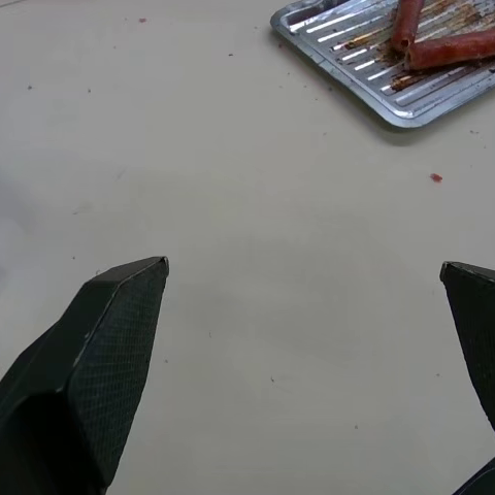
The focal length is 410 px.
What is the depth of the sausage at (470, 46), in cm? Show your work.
Actual span ≈ 1.5 cm
Endpoints: (468, 33), (473, 59)
Span in the image = √((473 - 468)² + (59 - 33)²) = 26 px
Distance = focal length · actual span / span in the image = 410 · 1.5 / 26 = 23.7 cm
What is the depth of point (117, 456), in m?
0.07
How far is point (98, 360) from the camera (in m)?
0.06
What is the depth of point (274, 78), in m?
0.25
